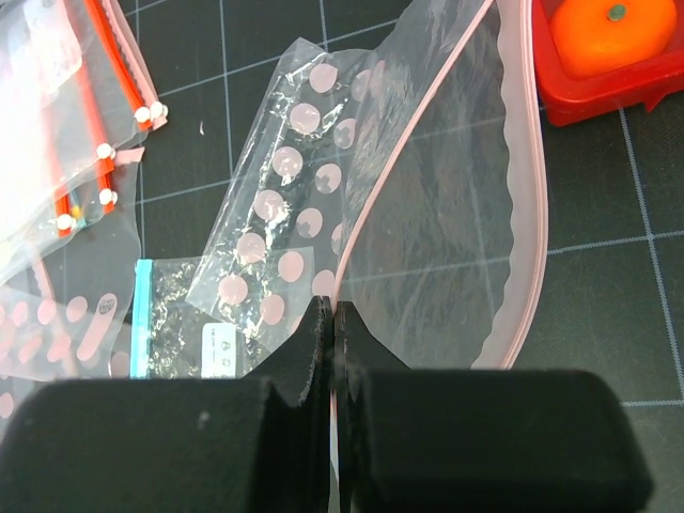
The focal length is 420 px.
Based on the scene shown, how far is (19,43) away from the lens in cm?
47.8

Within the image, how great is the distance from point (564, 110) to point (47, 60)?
52.6 cm

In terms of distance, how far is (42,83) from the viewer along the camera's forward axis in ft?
1.511

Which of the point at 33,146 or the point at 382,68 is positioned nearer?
the point at 382,68

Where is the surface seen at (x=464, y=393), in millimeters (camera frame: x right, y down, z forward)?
(10, 11, 33)

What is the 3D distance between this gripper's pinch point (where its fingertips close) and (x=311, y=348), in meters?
0.052

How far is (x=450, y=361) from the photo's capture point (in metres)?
0.295

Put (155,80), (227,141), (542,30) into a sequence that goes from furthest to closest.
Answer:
(155,80) > (227,141) > (542,30)

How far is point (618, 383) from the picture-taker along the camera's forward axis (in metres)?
0.279

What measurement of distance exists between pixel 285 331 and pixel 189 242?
130 millimetres

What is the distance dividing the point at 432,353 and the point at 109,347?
0.986 feet

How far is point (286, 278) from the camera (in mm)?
357

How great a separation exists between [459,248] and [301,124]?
0.581 ft

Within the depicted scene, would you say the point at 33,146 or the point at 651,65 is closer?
the point at 651,65

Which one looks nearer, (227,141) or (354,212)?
(354,212)

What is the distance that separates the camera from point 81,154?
432 millimetres

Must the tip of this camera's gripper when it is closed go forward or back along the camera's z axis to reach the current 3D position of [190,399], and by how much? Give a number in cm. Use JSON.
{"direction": "back", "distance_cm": 11.6}

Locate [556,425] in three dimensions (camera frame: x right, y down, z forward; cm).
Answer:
(1.6, 1.3, 3.2)

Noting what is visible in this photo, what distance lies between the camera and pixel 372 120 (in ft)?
1.129

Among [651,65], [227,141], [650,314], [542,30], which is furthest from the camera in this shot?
[227,141]

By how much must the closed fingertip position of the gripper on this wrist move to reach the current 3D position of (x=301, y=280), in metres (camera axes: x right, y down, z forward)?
(-0.031, 0.000, 0.204)

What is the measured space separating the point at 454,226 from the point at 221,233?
207mm

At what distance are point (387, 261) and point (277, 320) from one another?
107 millimetres

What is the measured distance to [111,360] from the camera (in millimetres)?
391

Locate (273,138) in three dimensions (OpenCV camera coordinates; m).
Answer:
(-0.063, -0.109, 0.379)

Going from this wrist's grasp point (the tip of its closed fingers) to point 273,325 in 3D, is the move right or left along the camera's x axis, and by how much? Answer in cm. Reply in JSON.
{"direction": "left", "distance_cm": 5.6}

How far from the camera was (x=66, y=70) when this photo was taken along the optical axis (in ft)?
1.485
